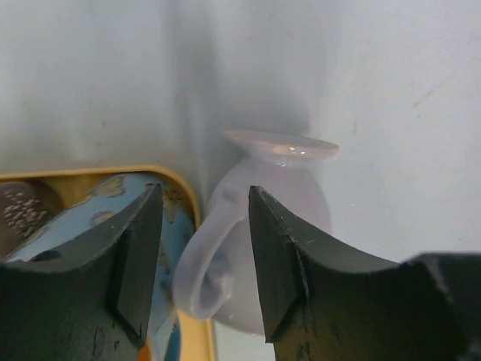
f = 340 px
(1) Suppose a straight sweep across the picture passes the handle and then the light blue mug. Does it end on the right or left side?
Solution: Left.
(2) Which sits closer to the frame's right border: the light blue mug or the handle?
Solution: The handle.
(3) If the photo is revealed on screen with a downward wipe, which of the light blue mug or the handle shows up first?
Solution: The light blue mug.
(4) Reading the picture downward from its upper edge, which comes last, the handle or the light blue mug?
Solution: The handle.
